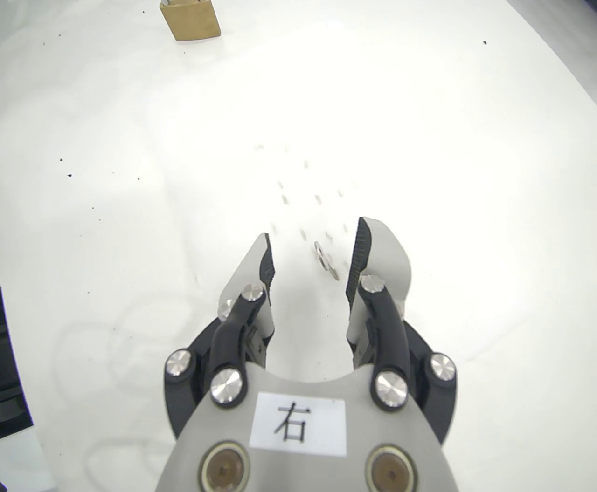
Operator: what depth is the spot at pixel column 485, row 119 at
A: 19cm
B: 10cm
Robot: A: 19cm
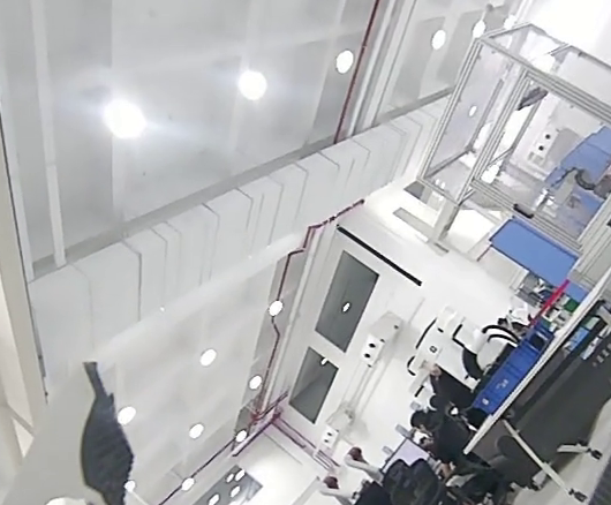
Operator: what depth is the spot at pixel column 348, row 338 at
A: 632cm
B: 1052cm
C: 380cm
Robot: A: 632cm
